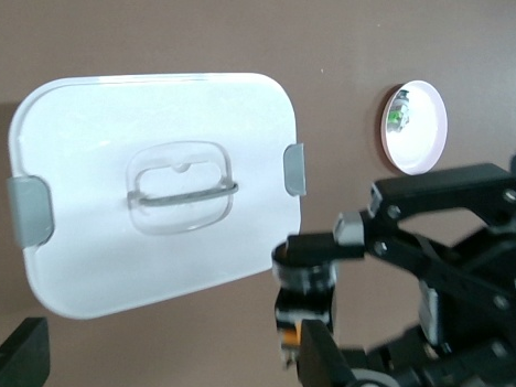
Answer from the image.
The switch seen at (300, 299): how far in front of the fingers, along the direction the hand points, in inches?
Approximately 2.2 inches

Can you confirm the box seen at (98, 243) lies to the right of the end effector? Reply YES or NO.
NO

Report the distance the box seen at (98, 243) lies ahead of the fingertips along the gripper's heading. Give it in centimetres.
Approximately 25.8 centimetres

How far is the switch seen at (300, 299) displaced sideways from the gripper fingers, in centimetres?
6.1 centimetres right

